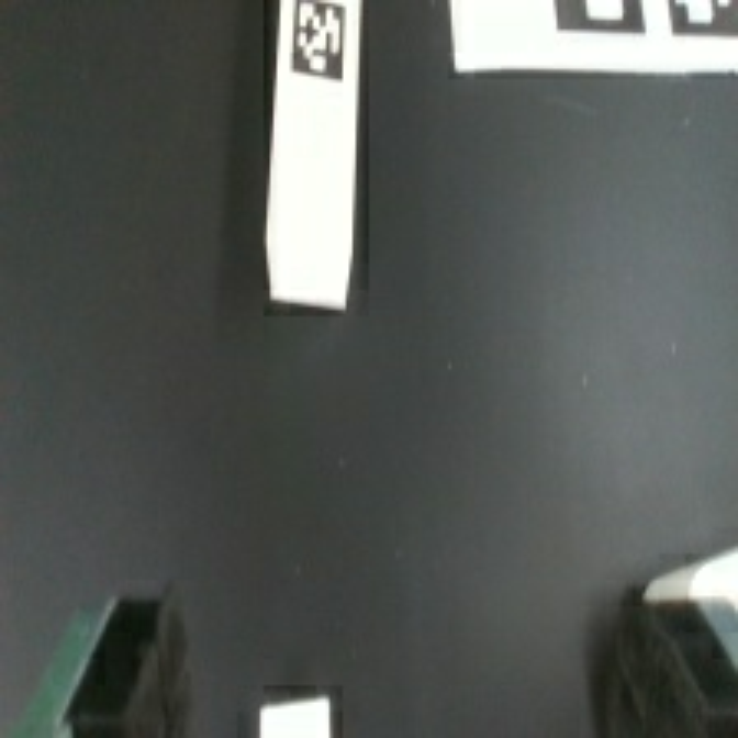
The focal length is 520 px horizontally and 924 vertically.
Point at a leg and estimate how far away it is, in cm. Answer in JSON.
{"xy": [314, 149], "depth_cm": 19.5}
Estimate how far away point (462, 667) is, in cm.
19.4
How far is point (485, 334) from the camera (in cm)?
22.0
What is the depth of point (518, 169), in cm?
23.6
